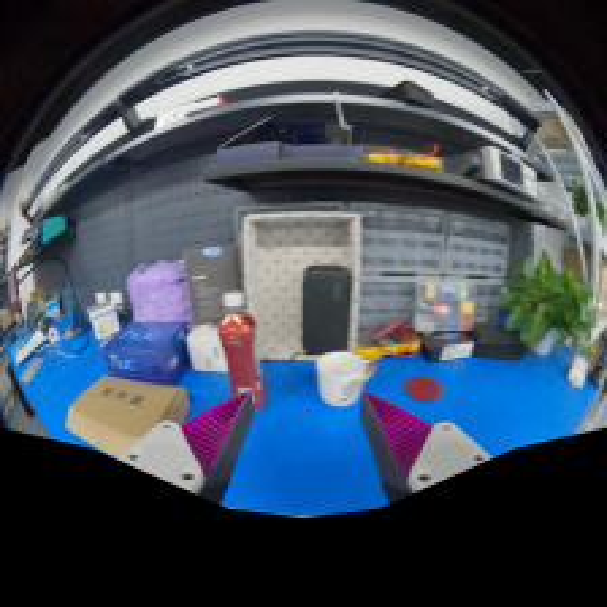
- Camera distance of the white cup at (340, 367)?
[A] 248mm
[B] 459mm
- B
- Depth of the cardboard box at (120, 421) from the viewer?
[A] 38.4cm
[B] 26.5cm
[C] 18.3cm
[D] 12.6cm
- B
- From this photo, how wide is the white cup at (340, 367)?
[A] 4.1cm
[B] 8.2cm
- B
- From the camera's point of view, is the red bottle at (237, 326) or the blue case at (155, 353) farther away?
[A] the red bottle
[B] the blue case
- B
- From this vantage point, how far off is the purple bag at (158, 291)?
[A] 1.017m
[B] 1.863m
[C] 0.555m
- C
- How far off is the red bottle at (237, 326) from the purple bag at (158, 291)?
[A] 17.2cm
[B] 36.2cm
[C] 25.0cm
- B
